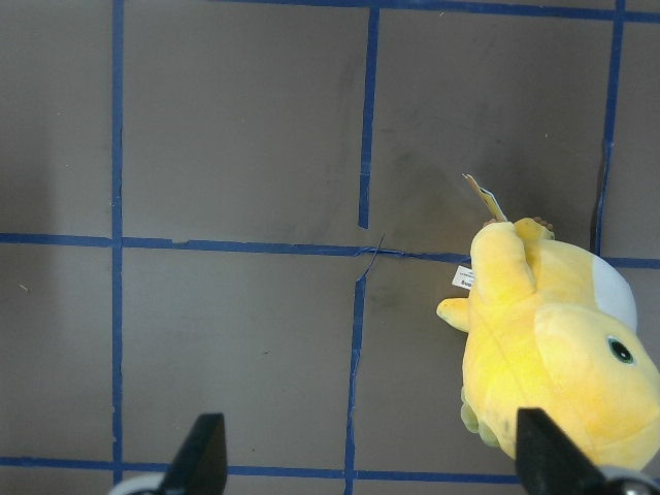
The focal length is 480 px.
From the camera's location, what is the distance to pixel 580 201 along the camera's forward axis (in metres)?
0.475

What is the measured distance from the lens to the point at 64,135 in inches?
18.33

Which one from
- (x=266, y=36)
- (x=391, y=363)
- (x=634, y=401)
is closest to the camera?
(x=634, y=401)

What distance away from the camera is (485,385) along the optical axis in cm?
32.1

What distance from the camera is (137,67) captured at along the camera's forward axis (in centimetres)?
46.0

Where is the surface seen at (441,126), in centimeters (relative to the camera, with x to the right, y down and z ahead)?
(10.8, -12.0, 46.7)

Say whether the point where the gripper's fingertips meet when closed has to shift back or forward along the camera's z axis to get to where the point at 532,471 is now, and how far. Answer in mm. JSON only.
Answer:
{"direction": "back", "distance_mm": 28}

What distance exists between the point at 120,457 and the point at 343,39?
0.481m

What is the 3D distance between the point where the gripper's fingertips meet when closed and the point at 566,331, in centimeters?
18.8

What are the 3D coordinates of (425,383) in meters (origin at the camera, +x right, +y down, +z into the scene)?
(0.097, 0.138, 0.493)

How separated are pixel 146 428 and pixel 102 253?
18.7 cm

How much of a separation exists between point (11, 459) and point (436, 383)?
45.2 centimetres

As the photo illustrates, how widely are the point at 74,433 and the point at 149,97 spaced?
0.353m

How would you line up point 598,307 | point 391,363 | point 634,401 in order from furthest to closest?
point 391,363
point 598,307
point 634,401

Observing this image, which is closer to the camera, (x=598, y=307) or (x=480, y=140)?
(x=598, y=307)

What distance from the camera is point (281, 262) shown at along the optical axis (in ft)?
1.574

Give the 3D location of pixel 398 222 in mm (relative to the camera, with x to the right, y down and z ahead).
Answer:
(67, -27, 476)

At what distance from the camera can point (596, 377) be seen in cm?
27.9

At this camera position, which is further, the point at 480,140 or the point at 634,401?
the point at 480,140

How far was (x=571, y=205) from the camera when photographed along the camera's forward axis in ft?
1.560

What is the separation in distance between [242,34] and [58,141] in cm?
20.8

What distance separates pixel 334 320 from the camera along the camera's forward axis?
48.6 centimetres

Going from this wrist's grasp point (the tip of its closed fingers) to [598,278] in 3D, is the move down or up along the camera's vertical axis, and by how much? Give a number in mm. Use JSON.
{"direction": "up", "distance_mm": 36}

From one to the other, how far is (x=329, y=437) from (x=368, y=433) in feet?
0.135

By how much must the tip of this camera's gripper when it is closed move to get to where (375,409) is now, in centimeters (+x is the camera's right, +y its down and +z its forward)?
(3.4, 10.9, 33.5)

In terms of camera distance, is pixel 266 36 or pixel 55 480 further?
pixel 55 480

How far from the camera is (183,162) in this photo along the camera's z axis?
1.540 ft
